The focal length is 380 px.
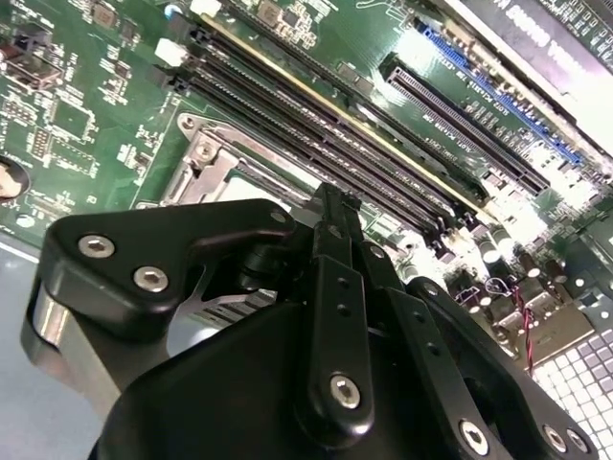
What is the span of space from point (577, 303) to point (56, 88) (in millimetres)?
266

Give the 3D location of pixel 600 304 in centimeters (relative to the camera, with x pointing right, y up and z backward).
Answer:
(14.3, -3.7, -18.2)

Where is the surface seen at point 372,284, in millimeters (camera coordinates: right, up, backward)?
(19, -16, -108)

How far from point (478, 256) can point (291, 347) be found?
0.523 ft

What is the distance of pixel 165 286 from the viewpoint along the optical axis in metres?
0.072

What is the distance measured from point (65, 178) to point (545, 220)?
241 mm

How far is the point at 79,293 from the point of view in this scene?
6.8 cm

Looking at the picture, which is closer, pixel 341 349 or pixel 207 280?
pixel 341 349

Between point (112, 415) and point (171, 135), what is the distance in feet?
0.461

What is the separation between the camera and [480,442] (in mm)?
64

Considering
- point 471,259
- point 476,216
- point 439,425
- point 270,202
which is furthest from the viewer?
point 471,259

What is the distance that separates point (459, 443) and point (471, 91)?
0.449ft

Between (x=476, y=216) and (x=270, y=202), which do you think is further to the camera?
(x=476, y=216)

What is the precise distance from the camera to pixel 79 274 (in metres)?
0.066

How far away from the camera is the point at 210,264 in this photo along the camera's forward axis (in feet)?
0.315

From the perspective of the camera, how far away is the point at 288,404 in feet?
0.211

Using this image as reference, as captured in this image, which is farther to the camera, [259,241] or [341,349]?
[259,241]

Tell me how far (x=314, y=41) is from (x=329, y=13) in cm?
1.1

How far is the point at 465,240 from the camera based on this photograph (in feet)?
0.578

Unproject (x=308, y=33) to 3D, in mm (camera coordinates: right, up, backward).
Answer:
(1, 75, -145)

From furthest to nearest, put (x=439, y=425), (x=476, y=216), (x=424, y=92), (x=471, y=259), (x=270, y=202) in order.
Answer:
(x=471, y=259)
(x=476, y=216)
(x=424, y=92)
(x=270, y=202)
(x=439, y=425)

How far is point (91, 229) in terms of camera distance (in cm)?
7.5

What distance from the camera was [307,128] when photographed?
0.164m
